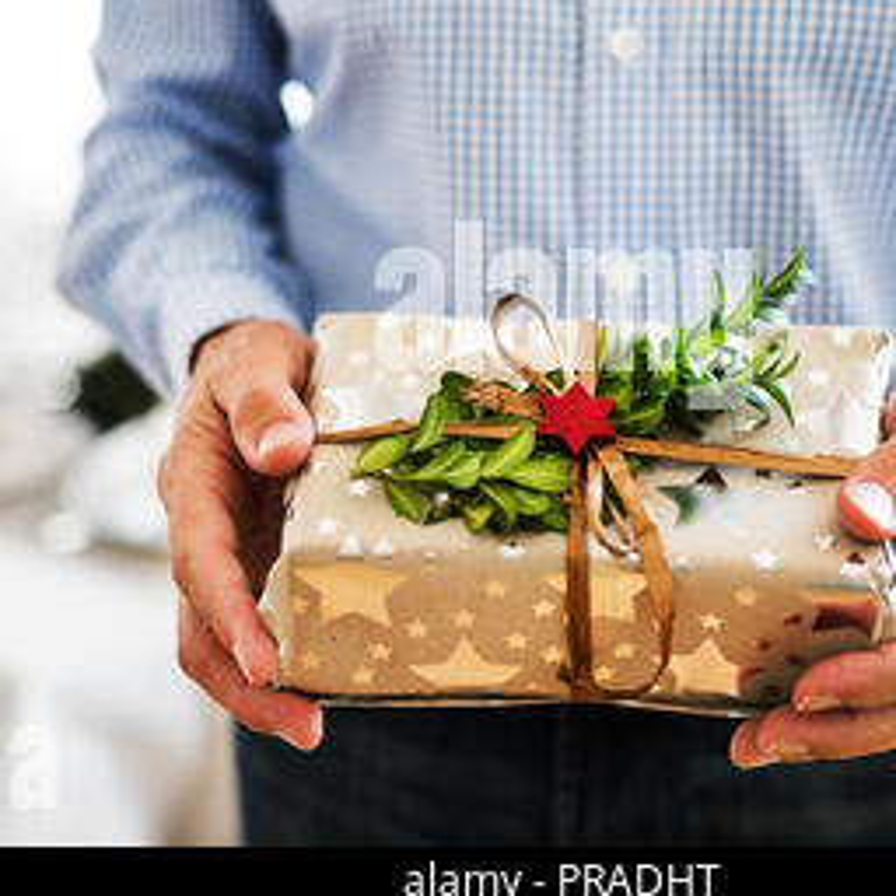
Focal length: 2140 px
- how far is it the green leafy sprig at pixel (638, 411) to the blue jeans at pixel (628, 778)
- 26.9 centimeters.
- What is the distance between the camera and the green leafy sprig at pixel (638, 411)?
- 97.4 centimeters.
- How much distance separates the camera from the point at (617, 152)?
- 111.0 centimeters.
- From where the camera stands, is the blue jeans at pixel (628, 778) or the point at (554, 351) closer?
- The point at (554, 351).
